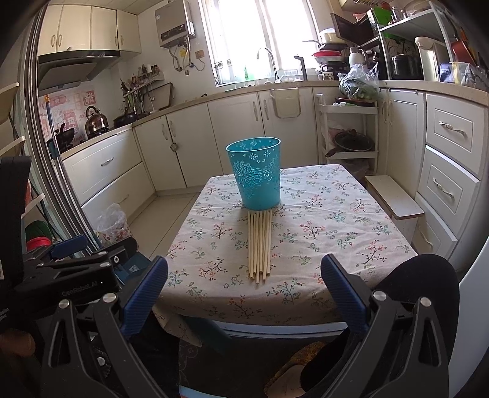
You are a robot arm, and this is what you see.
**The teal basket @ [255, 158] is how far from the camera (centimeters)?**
39.1

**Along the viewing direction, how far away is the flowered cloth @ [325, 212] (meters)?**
0.415

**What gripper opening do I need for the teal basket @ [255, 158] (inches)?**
4.2

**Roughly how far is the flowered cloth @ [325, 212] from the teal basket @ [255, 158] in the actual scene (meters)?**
0.203

